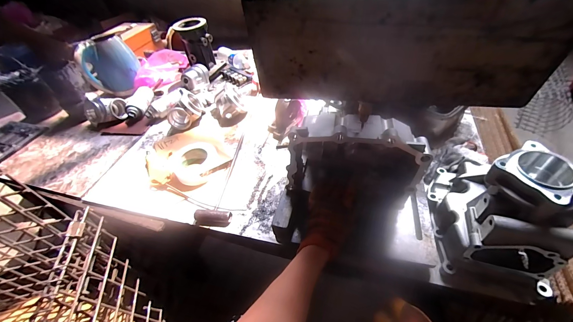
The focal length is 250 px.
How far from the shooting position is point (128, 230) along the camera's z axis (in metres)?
0.674

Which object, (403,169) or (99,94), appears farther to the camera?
(99,94)

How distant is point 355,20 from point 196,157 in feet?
1.980

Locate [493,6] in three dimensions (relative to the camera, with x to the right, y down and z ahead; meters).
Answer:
(0.159, -0.118, 0.192)

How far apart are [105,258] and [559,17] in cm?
85.0

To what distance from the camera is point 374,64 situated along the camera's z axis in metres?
0.249

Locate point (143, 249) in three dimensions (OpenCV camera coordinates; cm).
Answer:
(-41.8, 25.9, 72.9)

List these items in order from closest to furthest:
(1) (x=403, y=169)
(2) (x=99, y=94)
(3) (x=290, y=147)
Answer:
(3) (x=290, y=147) → (1) (x=403, y=169) → (2) (x=99, y=94)

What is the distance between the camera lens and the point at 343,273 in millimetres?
550

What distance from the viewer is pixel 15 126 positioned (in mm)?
895

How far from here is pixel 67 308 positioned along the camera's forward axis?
476mm

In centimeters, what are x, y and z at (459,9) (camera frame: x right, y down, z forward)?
(13.6, -11.9, 19.7)

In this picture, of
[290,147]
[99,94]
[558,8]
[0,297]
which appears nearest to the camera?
[558,8]

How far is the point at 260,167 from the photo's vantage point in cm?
68.0

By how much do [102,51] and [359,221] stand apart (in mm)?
1133

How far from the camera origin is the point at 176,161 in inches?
27.81

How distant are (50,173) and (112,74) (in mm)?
505

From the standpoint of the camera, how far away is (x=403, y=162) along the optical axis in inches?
19.50

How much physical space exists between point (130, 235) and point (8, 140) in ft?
1.908

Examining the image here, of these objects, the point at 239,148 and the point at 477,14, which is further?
the point at 239,148

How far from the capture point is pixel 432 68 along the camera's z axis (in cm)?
23.9

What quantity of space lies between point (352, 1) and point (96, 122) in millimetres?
996

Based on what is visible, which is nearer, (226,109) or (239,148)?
(239,148)
